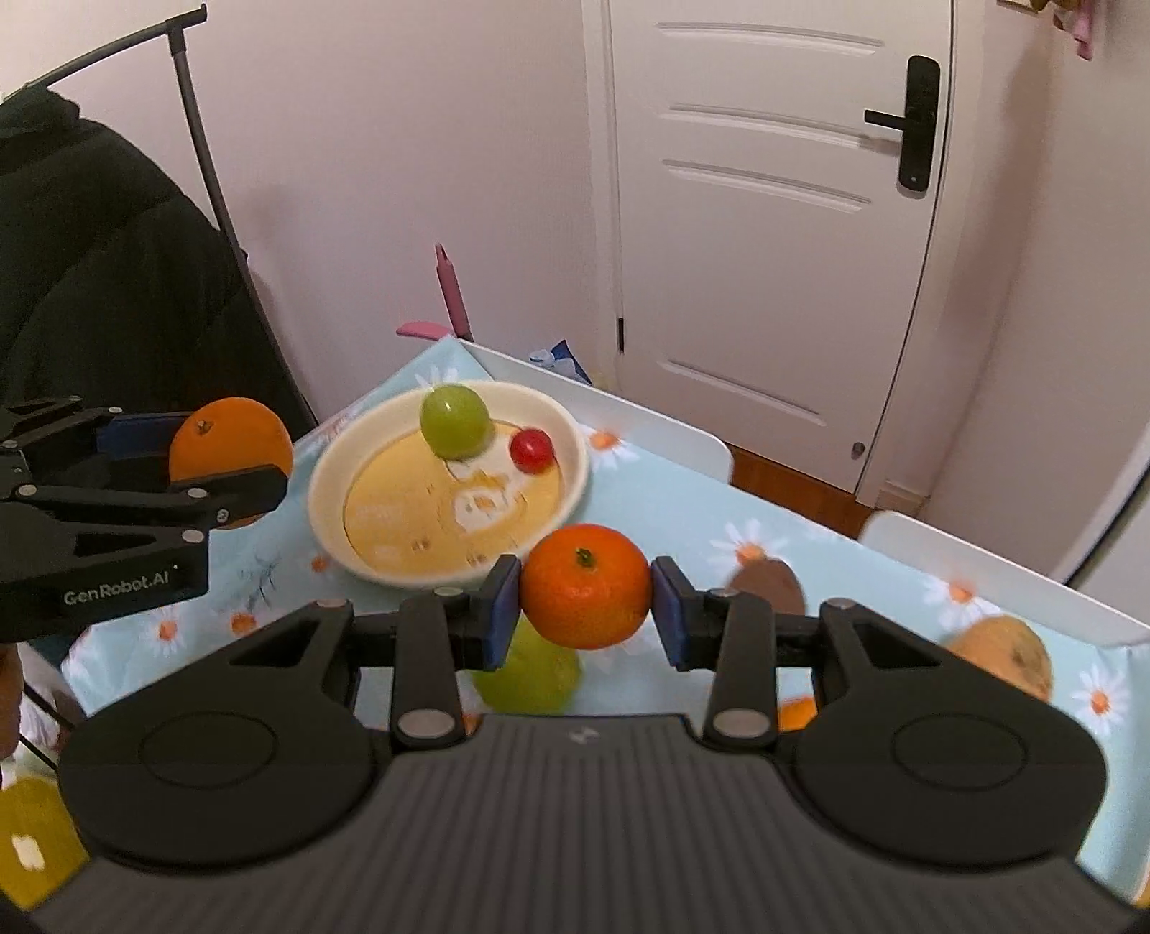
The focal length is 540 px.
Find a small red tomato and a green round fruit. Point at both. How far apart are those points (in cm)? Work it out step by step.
Small red tomato: at (532, 452), depth ≈ 37.5 cm
Green round fruit: at (457, 426), depth ≈ 37.8 cm
Offset in the image plane ≈ 5.8 cm
Depth offset = 37.8 − 37.5 = 0.3 cm
Distance = √(offset in the image plane² + depth offset²) = √(5.8² + 0.3²) = 5.8 cm
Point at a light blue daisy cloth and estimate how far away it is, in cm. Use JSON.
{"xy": [269, 565], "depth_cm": 33.4}
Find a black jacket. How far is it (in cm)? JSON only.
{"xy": [193, 342], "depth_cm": 50.6}
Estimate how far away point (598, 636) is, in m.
0.126
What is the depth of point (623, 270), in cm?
138.3
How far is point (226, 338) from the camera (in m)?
0.563
